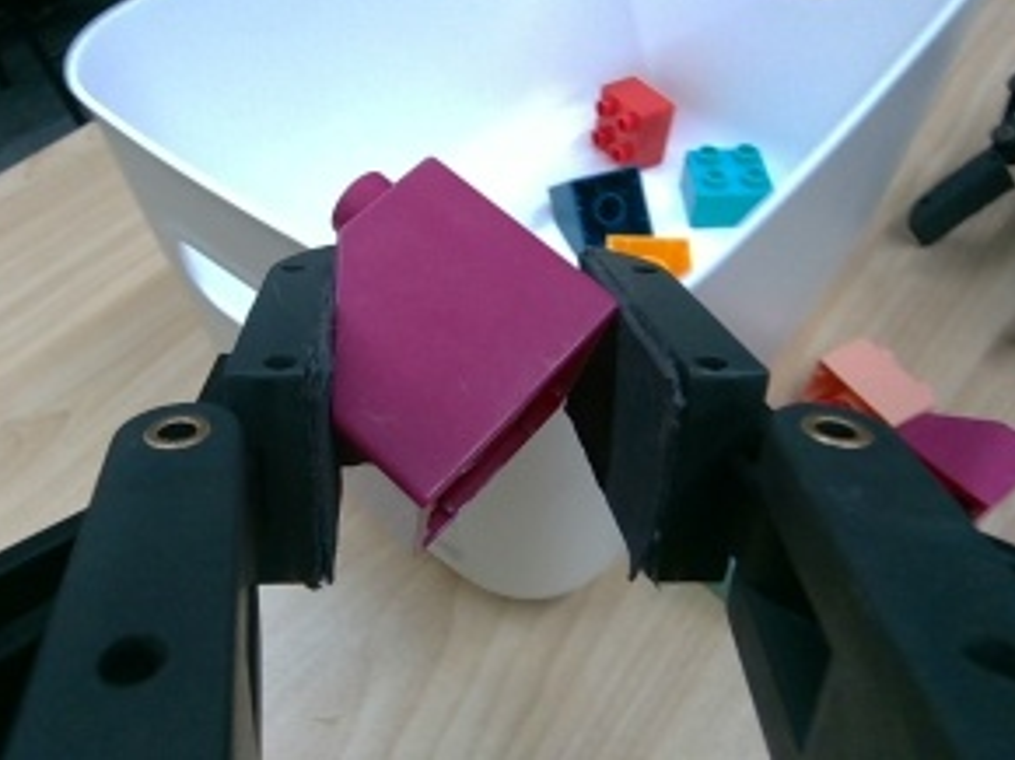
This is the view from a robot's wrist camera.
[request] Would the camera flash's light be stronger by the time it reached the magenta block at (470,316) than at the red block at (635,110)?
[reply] yes
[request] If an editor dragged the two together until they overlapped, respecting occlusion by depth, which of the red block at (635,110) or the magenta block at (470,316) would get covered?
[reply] the red block
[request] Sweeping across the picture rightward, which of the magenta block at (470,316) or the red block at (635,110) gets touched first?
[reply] the magenta block
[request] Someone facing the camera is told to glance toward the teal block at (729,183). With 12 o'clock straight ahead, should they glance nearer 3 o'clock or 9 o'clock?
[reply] 9 o'clock
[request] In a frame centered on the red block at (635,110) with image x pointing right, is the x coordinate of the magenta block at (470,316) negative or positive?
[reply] negative
